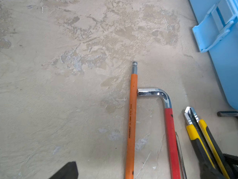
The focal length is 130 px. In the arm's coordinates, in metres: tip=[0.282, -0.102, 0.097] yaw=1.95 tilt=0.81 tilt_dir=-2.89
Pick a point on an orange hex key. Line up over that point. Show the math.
Orange hex key: pixel (130, 137)
Going straight down, the gripper lands at: (128, 160)
Offset right in the picture: about 0.002 m
Offset up in the picture: about 0.026 m
Picture right, in the arm's axes = (cos(yaw), sin(yaw)) = (cos(1.95), sin(1.95)) = (-0.370, 0.929)
Picture up, in the arm's axes = (-sin(yaw), cos(yaw)) = (-0.929, -0.370)
Move = offset right * picture right + offset up * picture up = 0.002 * (-0.370, 0.929) + 0.026 * (-0.929, -0.370) = (-0.025, -0.008) m
New position = tip + move = (0.282, -0.102) + (-0.025, -0.008) = (0.257, -0.110) m
Distance to move = sqrt((-0.025)^2 + (-0.008)^2) = 0.026 m
Already lined up (within 0.02 m)? 0.026 >= 0.02, so no
